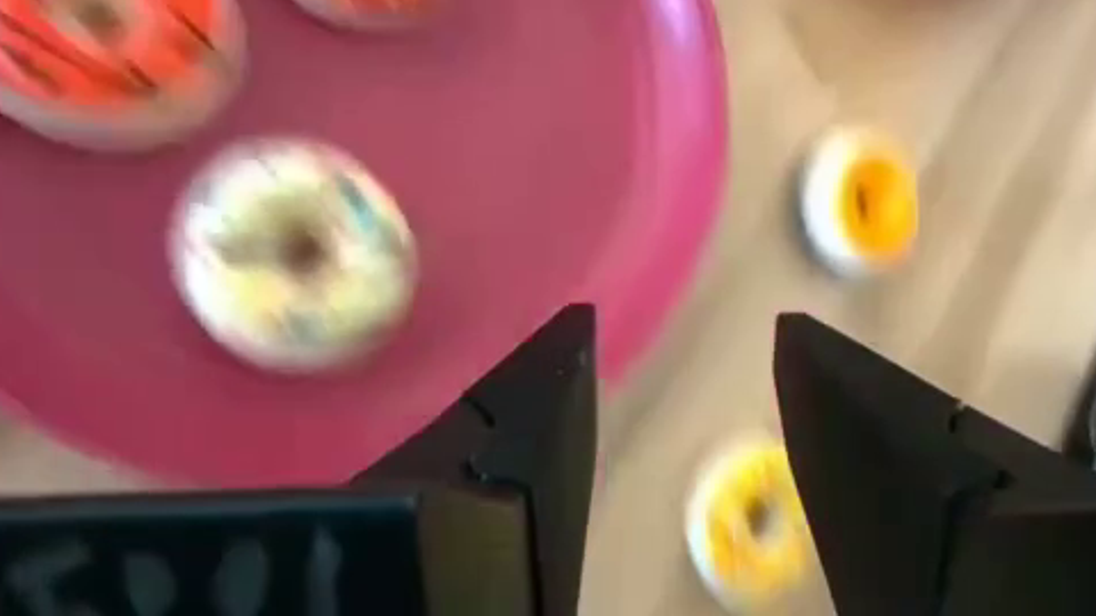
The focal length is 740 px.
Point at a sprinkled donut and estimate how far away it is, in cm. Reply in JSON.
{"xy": [291, 231], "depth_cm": 17.8}
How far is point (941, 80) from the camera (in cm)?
33.8
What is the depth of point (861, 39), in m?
0.314
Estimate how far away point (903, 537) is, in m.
0.070
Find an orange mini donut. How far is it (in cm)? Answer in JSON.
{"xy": [83, 21], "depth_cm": 15.2}
